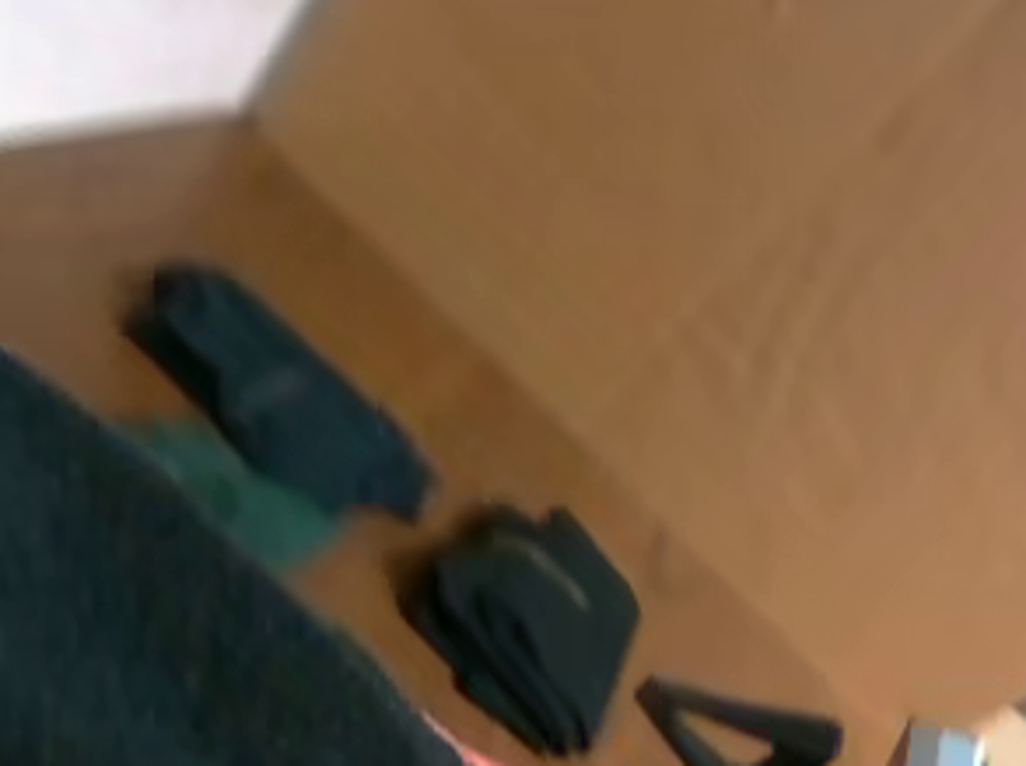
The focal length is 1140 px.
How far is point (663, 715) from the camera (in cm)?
47.4
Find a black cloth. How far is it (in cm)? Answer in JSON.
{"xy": [313, 431], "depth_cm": 72.9}
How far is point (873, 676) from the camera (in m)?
0.980
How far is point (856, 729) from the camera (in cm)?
97.7
